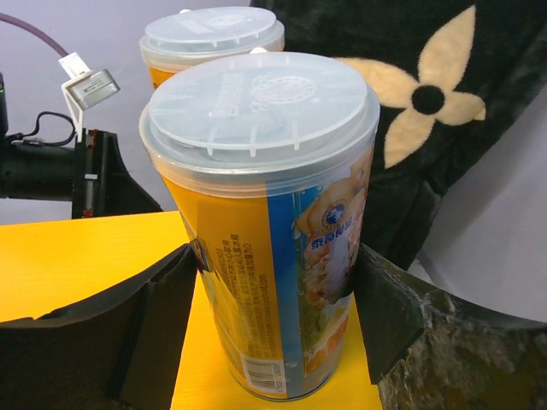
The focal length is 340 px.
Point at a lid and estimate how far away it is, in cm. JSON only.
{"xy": [236, 124], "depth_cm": 8.2}
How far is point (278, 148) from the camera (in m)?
0.07
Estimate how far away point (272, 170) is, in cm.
7.4
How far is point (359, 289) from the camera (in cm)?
13.4
